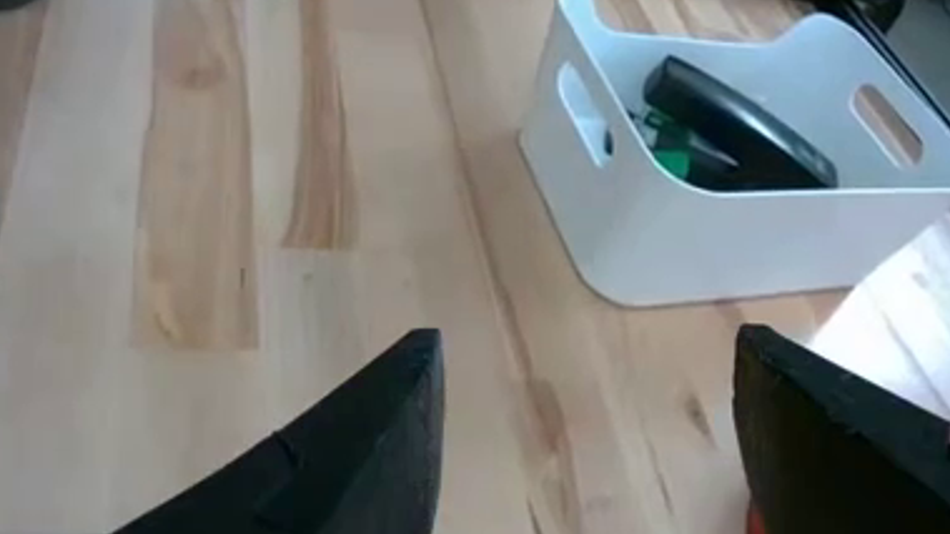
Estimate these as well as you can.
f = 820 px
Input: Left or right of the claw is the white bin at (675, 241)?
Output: right
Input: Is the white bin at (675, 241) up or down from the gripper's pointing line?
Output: down
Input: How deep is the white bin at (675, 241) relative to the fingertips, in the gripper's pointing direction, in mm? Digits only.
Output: 215
